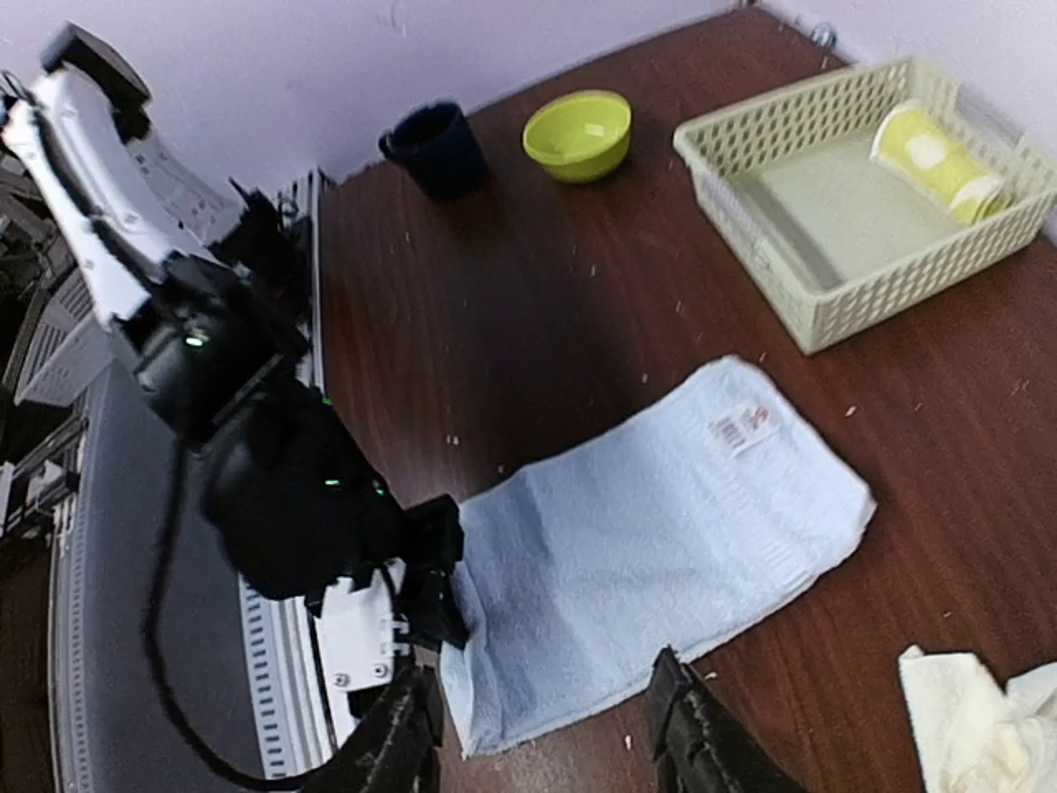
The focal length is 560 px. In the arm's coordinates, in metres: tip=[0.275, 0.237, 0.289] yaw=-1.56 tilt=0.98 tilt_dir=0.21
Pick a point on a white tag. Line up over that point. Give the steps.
White tag: pixel (747, 425)
Spot straight below the gripper: (670, 690)
Offset right in the image ≈ 0.073 m
Offset up in the image ≈ 0.171 m
Image right, in the arm's axes = (cos(yaw), sin(yaw)) = (cos(-1.56), sin(-1.56)) = (0.011, -1.000)
Image up, in the arm's axes = (-sin(yaw), cos(yaw)) = (1.000, 0.011)
Move = offset right * image right + offset up * image up = 0.073 * (0.011, -1.000) + 0.171 * (1.000, 0.011) = (0.172, -0.071) m
Target = tip + move = (0.275, 0.237) + (0.172, -0.071) = (0.447, 0.166) m
Distance to move = sqrt(0.172^2 + (-0.071)^2) = 0.186 m
Lined up before moving (within 0.02 m)? 0.186 >= 0.02, so no
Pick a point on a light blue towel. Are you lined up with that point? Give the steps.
Light blue towel: pixel (687, 521)
Spot straight below the gripper: (670, 690)
Offset right in the image ≈ 0.021 m
Offset up in the image ≈ 0.112 m
Image right, in the arm's axes = (cos(yaw), sin(yaw)) = (cos(-1.56), sin(-1.56)) = (0.011, -1.000)
Image up, in the arm's axes = (-sin(yaw), cos(yaw)) = (1.000, 0.011)
Move = offset right * image right + offset up * image up = 0.021 * (0.011, -1.000) + 0.112 * (1.000, 0.011) = (0.112, -0.020) m
Target = tip + move = (0.275, 0.237) + (0.112, -0.020) = (0.387, 0.217) m
Distance to move = sqrt(0.112^2 + (-0.020)^2) = 0.114 m
Lined up (within 0.02 m)? 0.114 >= 0.02, so no
